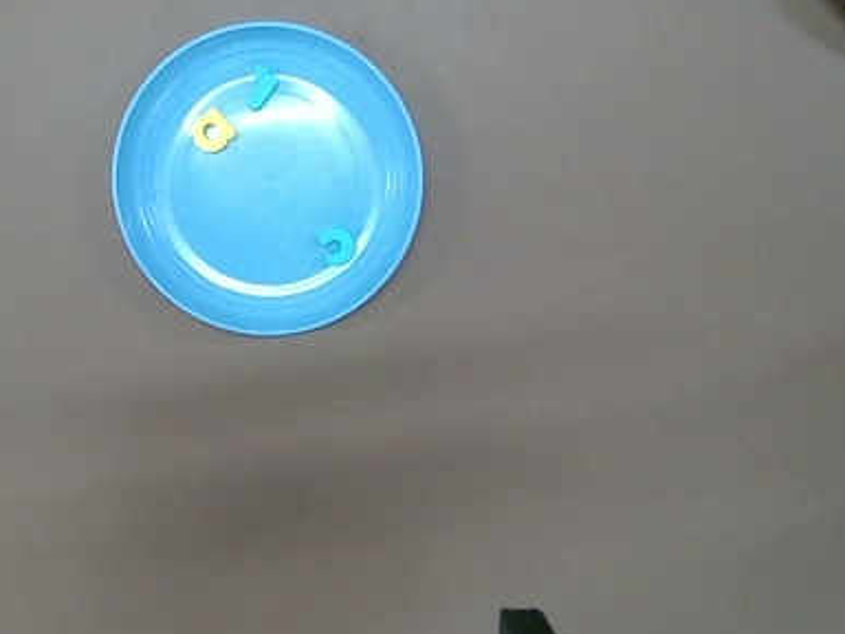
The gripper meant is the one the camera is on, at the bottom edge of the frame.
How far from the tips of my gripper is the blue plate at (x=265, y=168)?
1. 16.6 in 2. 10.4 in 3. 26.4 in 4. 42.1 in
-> 1
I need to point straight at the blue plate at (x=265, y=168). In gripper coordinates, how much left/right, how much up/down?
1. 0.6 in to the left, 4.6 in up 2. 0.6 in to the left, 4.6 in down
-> 1
